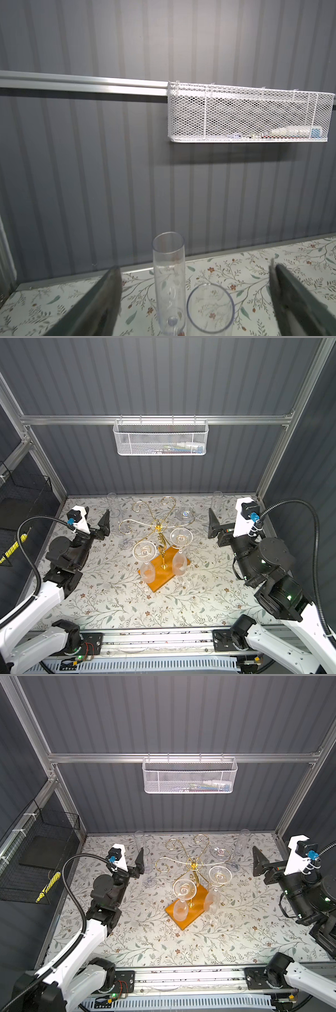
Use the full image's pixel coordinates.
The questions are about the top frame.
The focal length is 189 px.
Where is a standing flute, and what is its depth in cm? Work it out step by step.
Pixel: (210, 305)
Edges: (186, 309), (235, 309)
Apparent size = 235 − 186 = 49 px
True size ≈ 4.6 cm
Distance = focal length × true size / apparent size = 189 × 4.6 / 49 = 17.7 cm
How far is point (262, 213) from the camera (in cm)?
64.2
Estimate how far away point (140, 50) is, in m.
0.44
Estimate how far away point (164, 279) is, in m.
0.26
